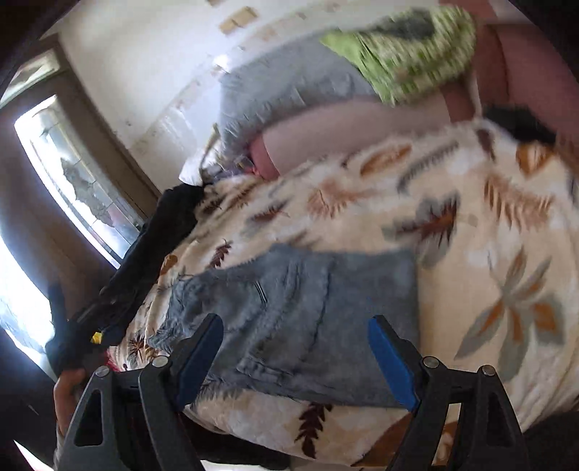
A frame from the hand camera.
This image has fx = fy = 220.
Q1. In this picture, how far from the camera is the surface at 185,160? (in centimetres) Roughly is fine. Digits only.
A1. 113

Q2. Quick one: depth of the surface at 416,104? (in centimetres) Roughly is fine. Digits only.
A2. 46

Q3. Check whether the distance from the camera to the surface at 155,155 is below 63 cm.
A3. no

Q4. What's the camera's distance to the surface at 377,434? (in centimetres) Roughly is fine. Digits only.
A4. 14

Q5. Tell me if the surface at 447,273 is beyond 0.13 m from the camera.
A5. yes

